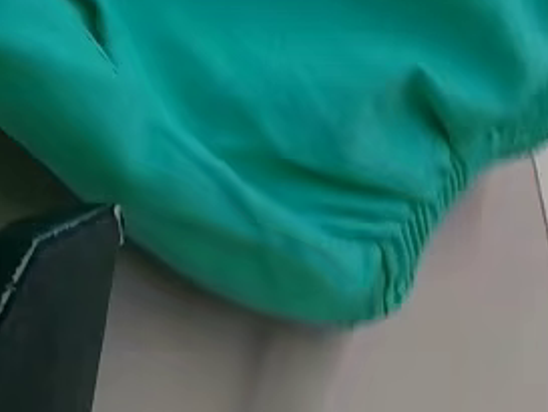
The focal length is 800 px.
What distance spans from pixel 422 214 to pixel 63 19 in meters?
0.088

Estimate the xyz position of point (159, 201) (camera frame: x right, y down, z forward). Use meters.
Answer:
(-0.017, -0.001, 0.120)

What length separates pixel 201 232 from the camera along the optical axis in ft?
0.444

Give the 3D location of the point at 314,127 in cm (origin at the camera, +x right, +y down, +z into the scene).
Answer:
(0.8, -1.5, 14.9)

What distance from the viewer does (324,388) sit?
173mm

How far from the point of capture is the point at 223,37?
14.3 centimetres

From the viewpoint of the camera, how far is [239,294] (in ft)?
0.484

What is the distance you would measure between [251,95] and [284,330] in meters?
0.053

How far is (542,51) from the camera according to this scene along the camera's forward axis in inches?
6.60

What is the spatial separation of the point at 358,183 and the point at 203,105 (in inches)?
1.39

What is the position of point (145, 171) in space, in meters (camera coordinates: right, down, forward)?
(-0.019, -0.005, 0.117)

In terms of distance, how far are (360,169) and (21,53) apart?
2.77 inches

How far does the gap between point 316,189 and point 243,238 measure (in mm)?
22

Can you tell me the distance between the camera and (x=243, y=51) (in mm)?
145

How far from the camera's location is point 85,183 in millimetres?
118

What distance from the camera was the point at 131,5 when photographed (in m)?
0.129

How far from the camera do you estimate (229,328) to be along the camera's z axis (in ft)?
0.521
